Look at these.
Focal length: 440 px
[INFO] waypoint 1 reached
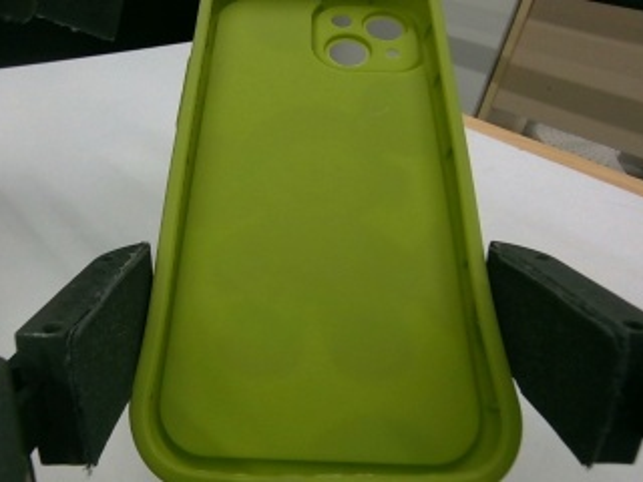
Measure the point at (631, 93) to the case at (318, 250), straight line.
1.44 m

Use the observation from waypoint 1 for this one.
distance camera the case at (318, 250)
0.10 m

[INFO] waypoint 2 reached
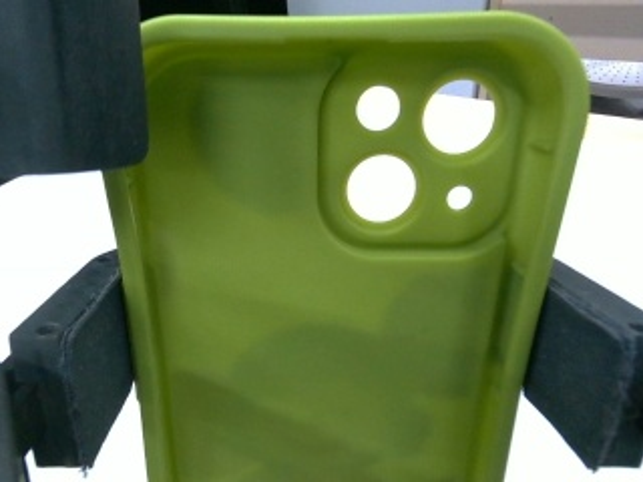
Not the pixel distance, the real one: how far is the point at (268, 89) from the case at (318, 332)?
0.05 m

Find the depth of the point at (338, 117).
0.08 m

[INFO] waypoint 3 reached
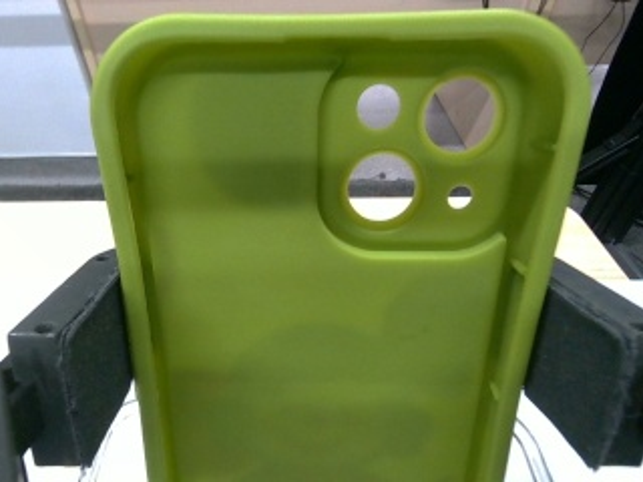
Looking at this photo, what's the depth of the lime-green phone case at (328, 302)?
0.08 m

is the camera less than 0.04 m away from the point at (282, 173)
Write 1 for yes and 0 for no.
0

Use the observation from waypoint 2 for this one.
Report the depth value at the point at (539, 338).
0.08 m

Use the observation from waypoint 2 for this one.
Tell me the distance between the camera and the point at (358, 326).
0.09 m

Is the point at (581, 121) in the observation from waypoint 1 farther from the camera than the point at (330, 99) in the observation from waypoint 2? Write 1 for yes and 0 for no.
1

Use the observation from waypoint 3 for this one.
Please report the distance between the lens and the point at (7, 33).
1.05 m

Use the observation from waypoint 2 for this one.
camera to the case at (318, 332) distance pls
0.09 m

